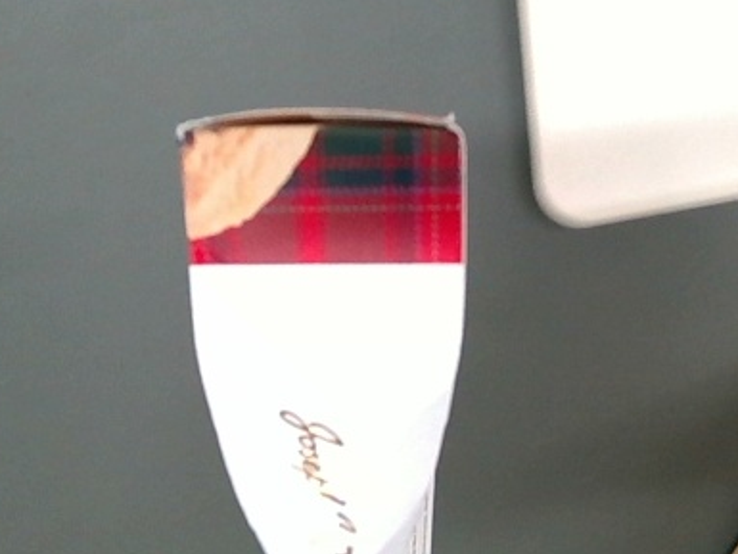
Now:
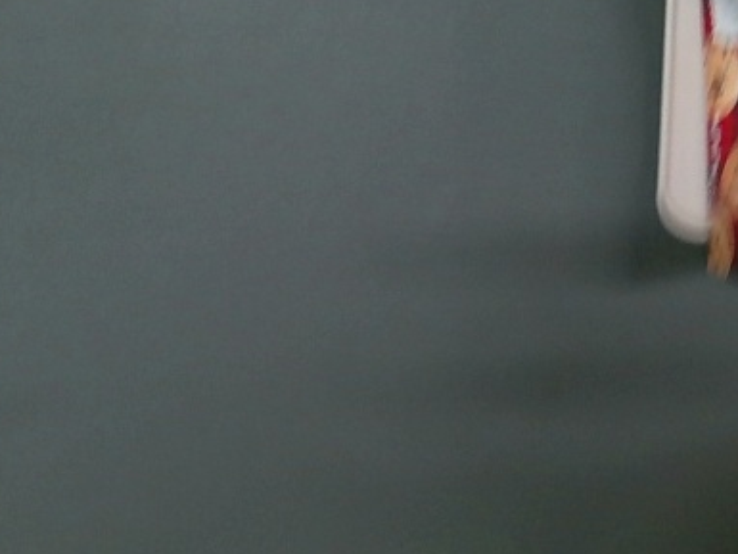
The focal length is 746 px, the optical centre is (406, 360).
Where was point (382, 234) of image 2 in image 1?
hidden
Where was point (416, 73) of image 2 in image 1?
[261, 78]
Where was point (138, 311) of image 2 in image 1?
[2, 361]
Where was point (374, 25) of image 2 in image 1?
[206, 30]
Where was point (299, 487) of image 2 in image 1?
[209, 517]
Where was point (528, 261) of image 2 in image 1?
hidden
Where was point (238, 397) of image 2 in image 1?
[127, 436]
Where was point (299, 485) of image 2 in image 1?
[208, 515]
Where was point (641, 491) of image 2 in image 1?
[559, 479]
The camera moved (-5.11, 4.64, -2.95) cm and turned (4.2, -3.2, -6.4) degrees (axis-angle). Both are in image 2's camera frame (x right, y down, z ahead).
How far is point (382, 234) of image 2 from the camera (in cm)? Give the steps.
Match in image 1: hidden, so can't triangulate
Depth by eye ≈ 53.1 cm
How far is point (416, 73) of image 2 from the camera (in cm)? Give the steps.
Match in image 1: (261, 78)
Lens distortion: small
Corrected for the turn = (261, 78) rotated by (-4.2, 3.2, 6.4) degrees = (335, 129)
Disparity in x = 335 - 416 = -81 px
Pixels from centre = 335 - 406 = -71 px
Depth = (focal length · move right - pixels from centre · move ahead) / disparity = (746 · (-5.11) - (-71) · (-2.95)) / (-81) = (-3812.06 - 209.45) / (-81) = -4021.51 / (-81) = 49.6 cm
